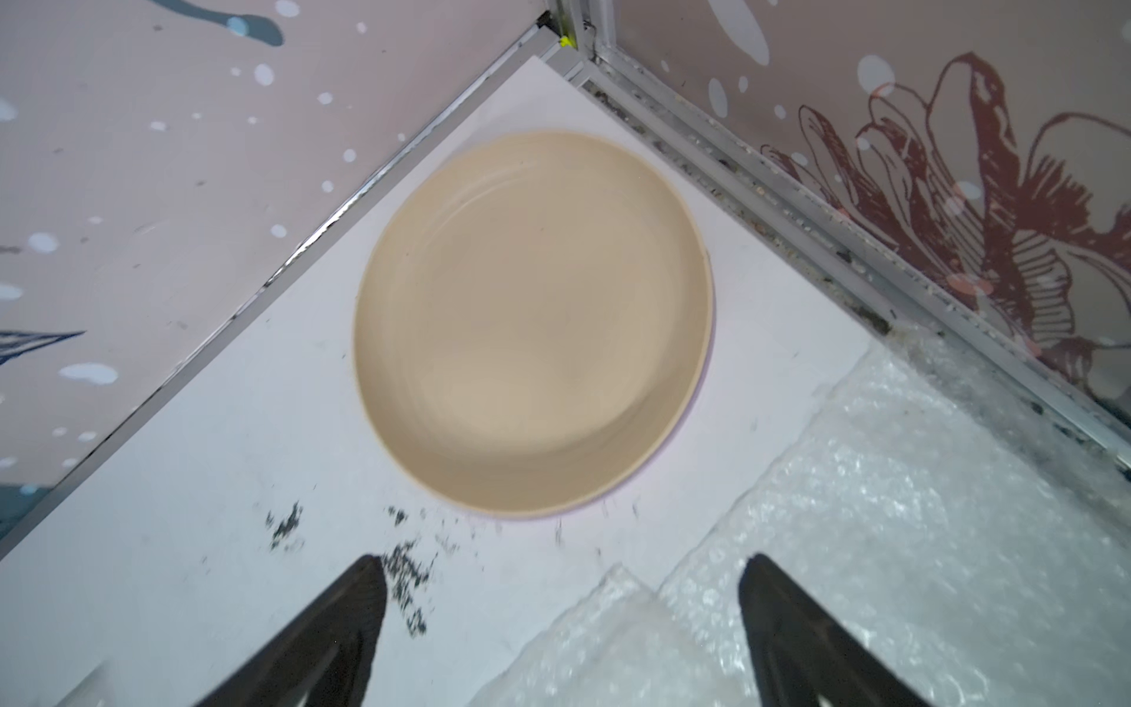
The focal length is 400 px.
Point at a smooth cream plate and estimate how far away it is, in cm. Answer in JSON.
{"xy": [532, 324], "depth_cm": 22.4}
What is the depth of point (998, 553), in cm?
17.9
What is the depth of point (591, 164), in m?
0.222
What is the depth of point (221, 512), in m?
0.269
